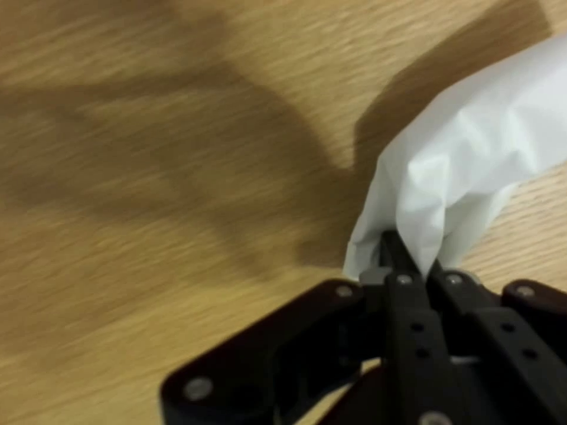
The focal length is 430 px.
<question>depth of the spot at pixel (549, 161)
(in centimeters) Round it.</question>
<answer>~13 cm.</answer>
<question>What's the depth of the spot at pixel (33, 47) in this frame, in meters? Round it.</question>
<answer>~0.15 m.</answer>
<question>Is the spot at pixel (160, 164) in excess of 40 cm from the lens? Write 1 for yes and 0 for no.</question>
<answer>0</answer>
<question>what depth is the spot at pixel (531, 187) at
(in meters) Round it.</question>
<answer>~0.16 m.</answer>
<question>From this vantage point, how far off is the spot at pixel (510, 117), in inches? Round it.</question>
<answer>~5 in.</answer>
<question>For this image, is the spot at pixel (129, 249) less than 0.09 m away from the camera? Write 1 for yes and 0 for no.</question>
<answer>0</answer>
